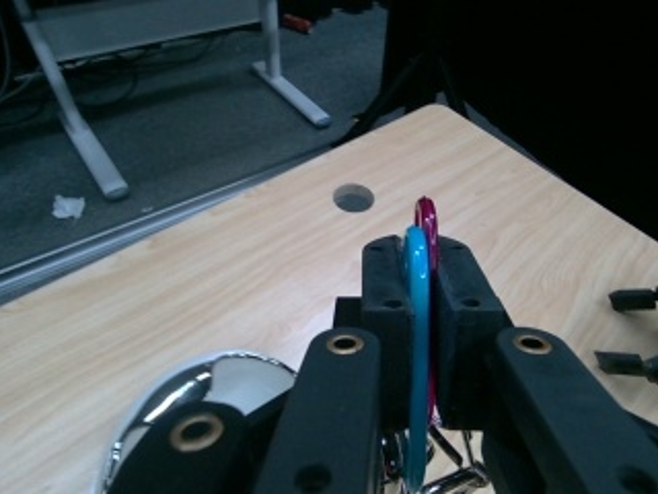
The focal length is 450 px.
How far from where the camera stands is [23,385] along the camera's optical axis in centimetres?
37.7

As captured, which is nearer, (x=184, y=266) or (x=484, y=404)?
(x=484, y=404)

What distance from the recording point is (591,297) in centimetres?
45.4

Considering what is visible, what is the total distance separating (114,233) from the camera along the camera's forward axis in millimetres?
1300

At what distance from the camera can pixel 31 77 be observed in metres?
1.664

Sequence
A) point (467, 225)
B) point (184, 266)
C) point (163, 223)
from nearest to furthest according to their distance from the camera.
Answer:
point (184, 266)
point (467, 225)
point (163, 223)

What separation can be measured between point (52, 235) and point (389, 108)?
1144mm

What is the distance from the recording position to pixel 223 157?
1.529 metres

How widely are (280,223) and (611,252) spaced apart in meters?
0.388

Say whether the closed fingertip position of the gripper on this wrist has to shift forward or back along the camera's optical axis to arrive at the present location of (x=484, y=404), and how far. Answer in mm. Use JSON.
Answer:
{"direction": "back", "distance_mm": 33}

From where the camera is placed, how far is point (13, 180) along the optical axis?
140.9 centimetres

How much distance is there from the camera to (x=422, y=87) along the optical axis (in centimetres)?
156.1

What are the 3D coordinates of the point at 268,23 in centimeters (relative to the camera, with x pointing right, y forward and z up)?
(-21.7, 164.0, 81.5)

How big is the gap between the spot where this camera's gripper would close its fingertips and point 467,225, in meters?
0.428

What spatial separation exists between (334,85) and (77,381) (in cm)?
171.2

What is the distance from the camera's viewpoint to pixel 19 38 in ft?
5.073

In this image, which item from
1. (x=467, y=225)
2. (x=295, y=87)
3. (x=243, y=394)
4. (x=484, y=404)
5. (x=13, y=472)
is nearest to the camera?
(x=484, y=404)

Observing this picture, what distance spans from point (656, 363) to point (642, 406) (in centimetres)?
5.4

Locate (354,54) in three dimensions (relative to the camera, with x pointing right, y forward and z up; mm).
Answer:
(124, 2063, 896)

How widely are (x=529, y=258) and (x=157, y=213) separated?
1140 mm

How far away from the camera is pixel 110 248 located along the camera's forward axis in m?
1.267

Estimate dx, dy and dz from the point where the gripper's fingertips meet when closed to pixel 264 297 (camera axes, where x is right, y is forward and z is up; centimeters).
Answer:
(-8.2, 32.8, -4.2)

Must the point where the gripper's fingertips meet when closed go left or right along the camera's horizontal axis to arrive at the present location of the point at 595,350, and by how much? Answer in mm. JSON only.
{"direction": "right", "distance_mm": 241}

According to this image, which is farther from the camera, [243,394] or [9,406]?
[9,406]

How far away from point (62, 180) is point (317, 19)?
4.809 feet

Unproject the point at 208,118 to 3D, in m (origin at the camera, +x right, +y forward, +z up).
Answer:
(-0.434, 1.663, 0.469)

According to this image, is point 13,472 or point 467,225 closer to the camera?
point 13,472
